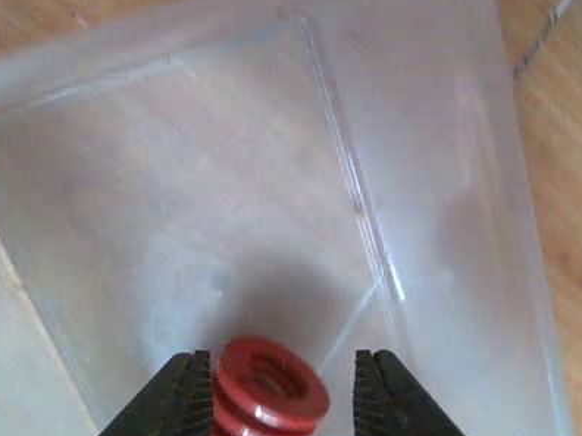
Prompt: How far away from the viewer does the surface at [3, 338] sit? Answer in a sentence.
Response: The estimated depth of the surface at [3, 338] from the camera is 15.1 cm.

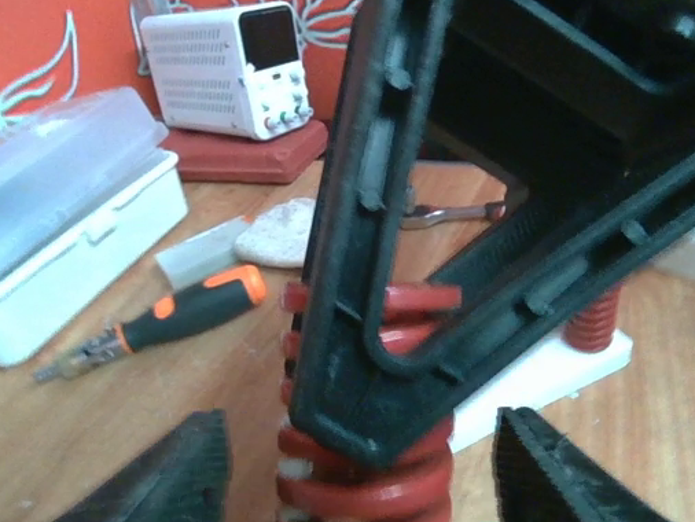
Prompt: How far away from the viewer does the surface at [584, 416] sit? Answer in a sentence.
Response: The estimated depth of the surface at [584, 416] from the camera is 31.5 cm.

